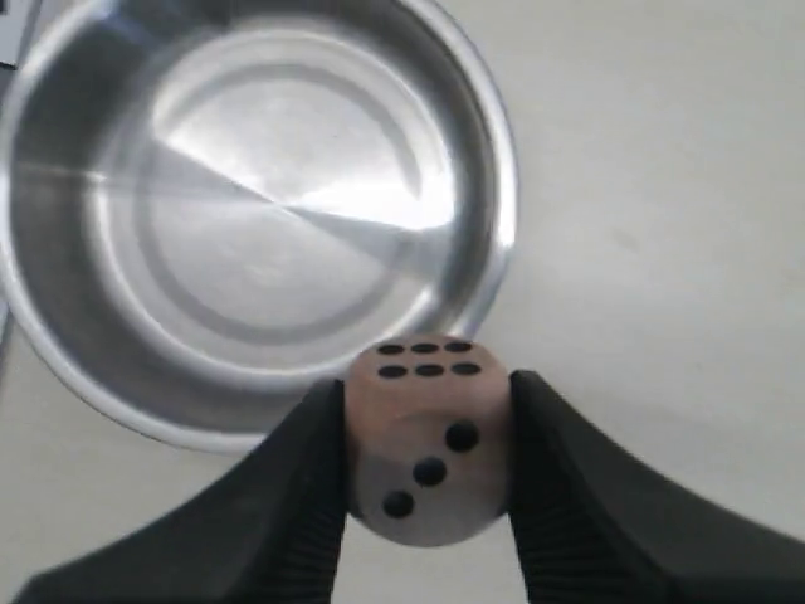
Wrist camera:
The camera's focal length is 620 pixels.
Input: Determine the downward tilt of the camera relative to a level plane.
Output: approximately 84 deg
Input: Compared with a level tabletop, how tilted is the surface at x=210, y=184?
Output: approximately 0 deg
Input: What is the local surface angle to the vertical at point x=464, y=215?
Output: approximately 15 deg
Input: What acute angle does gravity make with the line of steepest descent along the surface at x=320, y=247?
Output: approximately 88 deg
